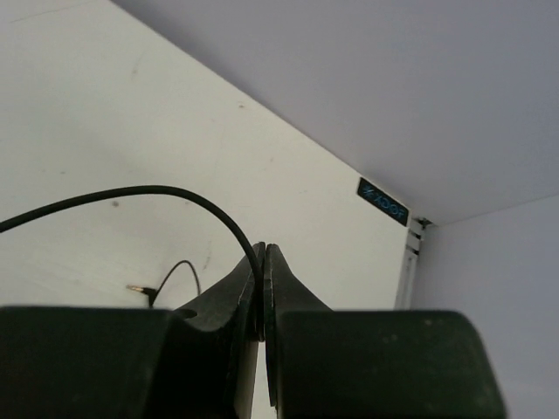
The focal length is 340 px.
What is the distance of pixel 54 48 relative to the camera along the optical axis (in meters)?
0.357

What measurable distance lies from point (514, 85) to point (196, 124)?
1.133 ft

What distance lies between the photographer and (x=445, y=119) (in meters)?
0.403

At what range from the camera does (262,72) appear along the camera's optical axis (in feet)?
1.424

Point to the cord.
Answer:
(131, 192)

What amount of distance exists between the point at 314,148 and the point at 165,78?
0.219 m

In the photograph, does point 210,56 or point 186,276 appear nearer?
point 186,276

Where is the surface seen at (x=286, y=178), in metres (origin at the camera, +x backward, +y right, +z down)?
(-0.458, 0.010, -0.048)

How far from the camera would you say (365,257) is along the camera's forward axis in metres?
0.488

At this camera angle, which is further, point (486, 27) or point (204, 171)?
point (204, 171)

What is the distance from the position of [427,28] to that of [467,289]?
0.351 m

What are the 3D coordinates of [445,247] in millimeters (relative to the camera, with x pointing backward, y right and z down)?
(-555, 270, 54)

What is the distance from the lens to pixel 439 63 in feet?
1.141

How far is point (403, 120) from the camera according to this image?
0.425 m

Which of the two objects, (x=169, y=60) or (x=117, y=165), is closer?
(x=117, y=165)

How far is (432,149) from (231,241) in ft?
0.946

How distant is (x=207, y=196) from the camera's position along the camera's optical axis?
39.6cm

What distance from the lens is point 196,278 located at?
365 mm
